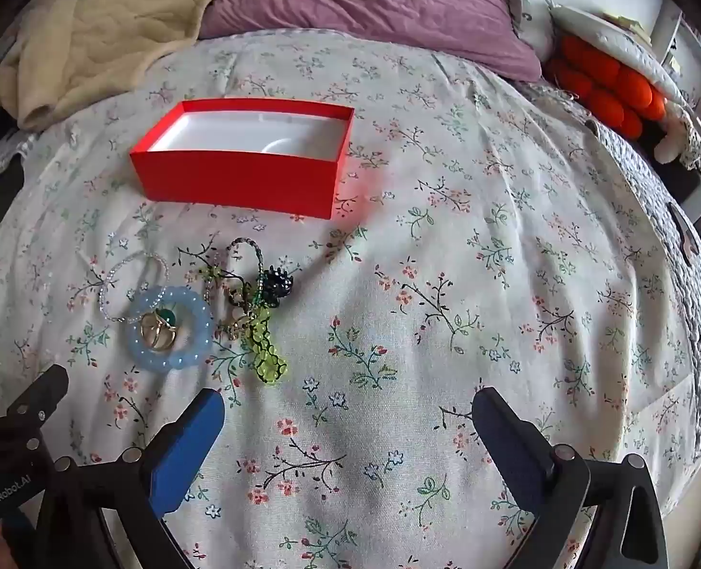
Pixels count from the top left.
[INFO] pixel (150, 451) or pixel (552, 396) nearer camera: Pixel (150, 451).
[INFO] closer to camera (pixel (177, 303) vs pixel (291, 490)): Pixel (291, 490).
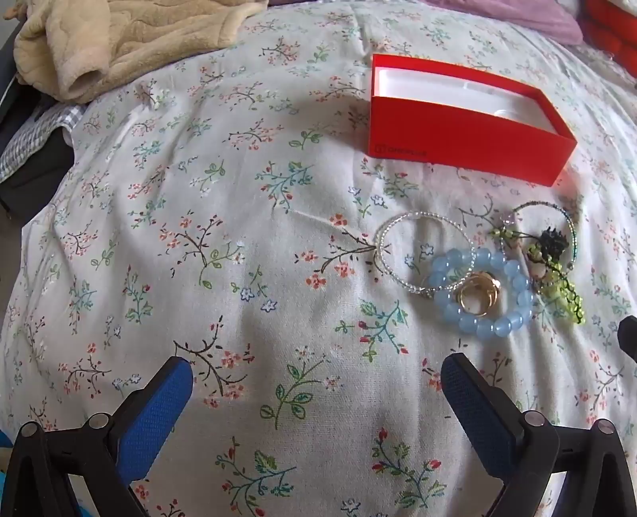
[INFO] pixel (98, 224) or the open red box @ (457, 135) nearer camera: The open red box @ (457, 135).
[INFO] closer to camera (pixel (354, 245) vs pixel (181, 136)): Pixel (354, 245).
